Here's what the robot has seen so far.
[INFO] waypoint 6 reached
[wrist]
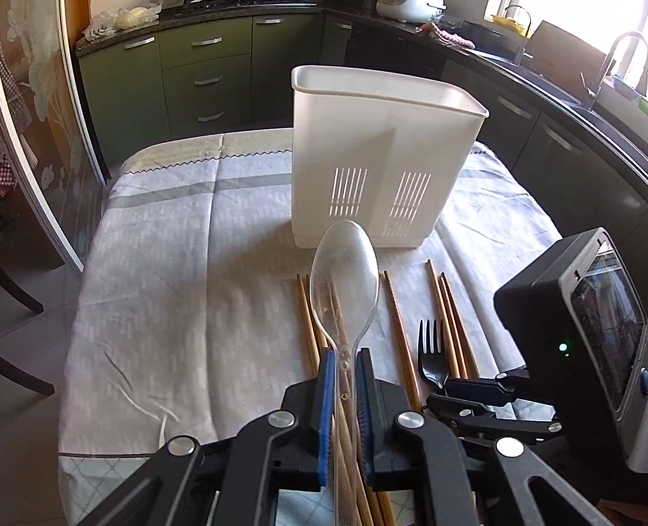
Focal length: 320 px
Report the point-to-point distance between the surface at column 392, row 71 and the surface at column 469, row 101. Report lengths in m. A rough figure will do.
1.13 m

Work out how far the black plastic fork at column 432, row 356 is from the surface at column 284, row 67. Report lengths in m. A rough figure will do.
1.75 m

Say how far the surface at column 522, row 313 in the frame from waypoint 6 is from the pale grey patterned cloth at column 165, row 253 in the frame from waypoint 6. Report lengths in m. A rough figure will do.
0.30 m

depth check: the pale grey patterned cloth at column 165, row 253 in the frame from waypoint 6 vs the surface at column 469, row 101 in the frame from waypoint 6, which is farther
the pale grey patterned cloth at column 165, row 253 in the frame from waypoint 6

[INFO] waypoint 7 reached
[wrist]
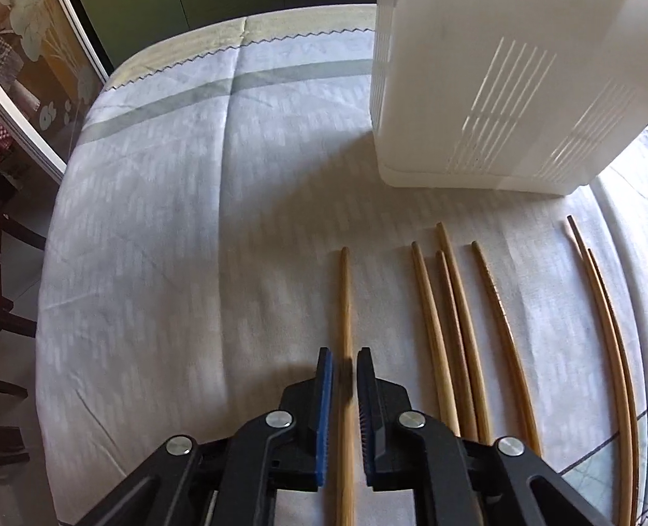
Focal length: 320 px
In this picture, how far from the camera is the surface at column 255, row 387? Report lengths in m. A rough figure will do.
0.13 m

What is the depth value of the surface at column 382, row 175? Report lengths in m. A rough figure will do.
0.16 m

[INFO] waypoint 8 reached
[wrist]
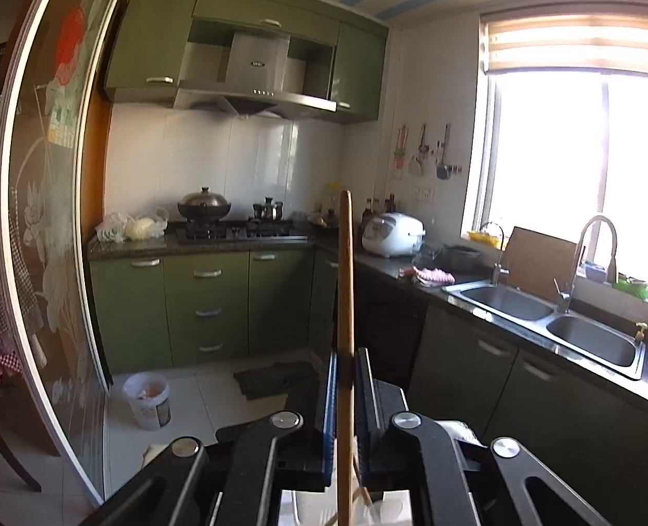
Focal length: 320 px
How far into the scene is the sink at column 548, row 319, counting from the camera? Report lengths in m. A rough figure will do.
0.91 m

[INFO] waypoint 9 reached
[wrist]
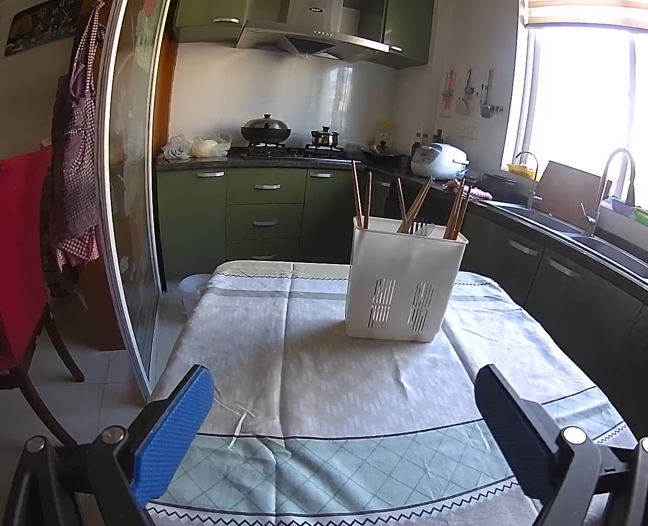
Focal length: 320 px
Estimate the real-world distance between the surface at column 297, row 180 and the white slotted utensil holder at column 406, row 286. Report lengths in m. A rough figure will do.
1.56 m

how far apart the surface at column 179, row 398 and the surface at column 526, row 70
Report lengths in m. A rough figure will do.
2.17 m

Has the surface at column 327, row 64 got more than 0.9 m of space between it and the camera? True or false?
true

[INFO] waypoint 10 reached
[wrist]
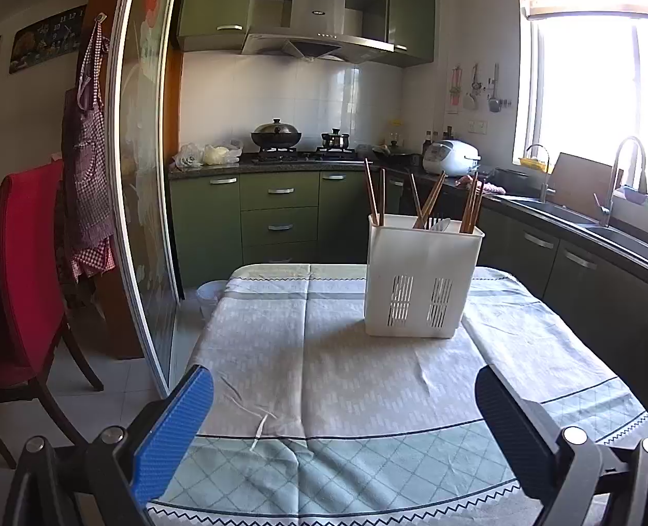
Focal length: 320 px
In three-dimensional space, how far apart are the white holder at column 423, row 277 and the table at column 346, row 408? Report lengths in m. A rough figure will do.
0.18 m

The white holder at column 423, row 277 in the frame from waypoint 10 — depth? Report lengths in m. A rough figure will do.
0.39 m

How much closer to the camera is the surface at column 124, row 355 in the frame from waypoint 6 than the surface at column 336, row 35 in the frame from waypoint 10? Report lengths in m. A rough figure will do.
1.39 m

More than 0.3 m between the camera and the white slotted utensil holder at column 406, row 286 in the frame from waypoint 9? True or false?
true

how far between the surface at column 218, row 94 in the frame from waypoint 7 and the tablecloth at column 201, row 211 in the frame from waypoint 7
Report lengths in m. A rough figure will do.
0.10 m

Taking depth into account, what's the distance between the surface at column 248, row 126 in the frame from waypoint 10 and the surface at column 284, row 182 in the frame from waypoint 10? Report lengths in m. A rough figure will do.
0.67 m

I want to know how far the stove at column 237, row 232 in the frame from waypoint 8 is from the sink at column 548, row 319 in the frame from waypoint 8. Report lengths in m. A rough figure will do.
1.63 m

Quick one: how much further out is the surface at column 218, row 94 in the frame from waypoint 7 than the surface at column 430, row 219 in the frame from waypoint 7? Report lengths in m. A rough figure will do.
0.04 m

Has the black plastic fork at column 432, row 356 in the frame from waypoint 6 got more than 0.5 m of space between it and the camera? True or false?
false

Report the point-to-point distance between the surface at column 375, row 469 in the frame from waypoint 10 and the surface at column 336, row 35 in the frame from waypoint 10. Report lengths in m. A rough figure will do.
2.10 m

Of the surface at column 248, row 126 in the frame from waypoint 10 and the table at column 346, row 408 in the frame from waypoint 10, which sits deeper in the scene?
the surface at column 248, row 126 in the frame from waypoint 10

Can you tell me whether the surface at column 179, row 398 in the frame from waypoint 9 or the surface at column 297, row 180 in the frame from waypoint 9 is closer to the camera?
the surface at column 179, row 398 in the frame from waypoint 9

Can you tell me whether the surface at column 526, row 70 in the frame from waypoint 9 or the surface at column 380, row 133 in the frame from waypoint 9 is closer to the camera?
the surface at column 526, row 70 in the frame from waypoint 9

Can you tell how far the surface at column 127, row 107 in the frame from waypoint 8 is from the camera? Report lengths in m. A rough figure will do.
1.58 m

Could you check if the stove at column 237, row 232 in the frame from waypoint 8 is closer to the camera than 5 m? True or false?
true

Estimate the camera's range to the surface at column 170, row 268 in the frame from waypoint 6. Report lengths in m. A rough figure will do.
0.28 m

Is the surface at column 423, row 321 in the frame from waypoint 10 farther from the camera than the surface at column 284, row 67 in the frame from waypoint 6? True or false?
false

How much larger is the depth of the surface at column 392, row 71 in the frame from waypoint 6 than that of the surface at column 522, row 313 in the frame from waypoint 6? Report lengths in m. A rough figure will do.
1.04 m

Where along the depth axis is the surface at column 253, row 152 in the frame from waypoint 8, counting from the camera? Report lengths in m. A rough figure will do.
2.09 m

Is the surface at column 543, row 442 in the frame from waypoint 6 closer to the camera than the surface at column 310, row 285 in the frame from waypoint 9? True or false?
true

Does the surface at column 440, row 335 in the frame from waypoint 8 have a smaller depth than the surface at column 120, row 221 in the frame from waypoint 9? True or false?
false

